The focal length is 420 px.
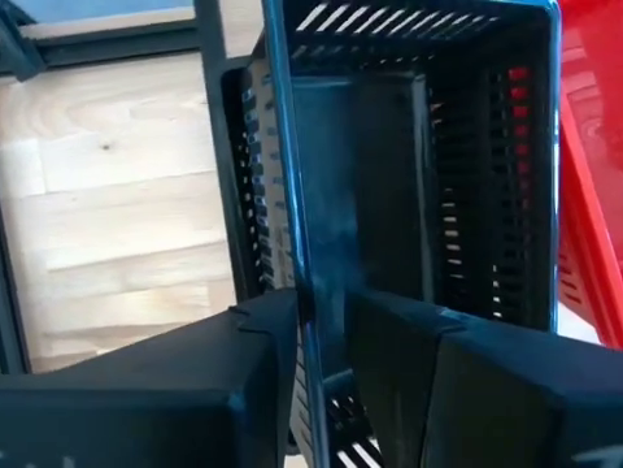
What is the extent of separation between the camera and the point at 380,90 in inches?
8.05

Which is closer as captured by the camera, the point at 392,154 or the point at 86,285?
the point at 392,154

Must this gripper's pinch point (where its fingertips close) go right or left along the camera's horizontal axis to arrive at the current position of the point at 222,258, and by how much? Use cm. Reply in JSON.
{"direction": "left", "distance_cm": 8.1}

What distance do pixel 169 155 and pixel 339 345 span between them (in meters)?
0.240

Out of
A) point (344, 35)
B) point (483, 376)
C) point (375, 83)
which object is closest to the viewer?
point (483, 376)

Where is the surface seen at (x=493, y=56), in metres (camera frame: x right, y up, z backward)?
(0.075, 0.073, -0.179)

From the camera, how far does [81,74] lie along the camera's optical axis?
1.107 ft

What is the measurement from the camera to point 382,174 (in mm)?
207

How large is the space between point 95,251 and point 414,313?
335mm

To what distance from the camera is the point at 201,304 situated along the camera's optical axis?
366 millimetres

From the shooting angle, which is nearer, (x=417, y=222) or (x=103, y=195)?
(x=417, y=222)

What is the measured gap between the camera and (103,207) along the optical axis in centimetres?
34.5

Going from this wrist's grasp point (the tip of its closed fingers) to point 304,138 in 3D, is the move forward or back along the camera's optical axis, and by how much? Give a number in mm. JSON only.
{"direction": "forward", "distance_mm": 80}

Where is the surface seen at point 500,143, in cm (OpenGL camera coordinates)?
(7.9, 3.8, -18.4)

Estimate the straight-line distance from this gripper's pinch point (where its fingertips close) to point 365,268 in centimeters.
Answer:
10.0

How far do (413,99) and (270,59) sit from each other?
116mm

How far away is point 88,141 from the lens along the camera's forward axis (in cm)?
34.0

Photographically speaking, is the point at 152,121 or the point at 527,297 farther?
the point at 152,121

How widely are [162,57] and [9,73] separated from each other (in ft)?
0.404

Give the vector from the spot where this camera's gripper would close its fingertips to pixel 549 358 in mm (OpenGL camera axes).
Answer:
(29, 5, 54)

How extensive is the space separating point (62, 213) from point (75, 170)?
38mm

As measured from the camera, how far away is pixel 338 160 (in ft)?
0.648

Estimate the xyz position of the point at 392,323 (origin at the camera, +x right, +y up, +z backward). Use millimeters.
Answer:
(15, -17, -82)

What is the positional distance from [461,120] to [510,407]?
182 mm

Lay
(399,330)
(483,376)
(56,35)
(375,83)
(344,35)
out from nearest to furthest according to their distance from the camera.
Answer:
1. (483,376)
2. (399,330)
3. (344,35)
4. (375,83)
5. (56,35)

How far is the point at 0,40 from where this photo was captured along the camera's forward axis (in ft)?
1.012

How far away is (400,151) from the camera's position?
0.210m
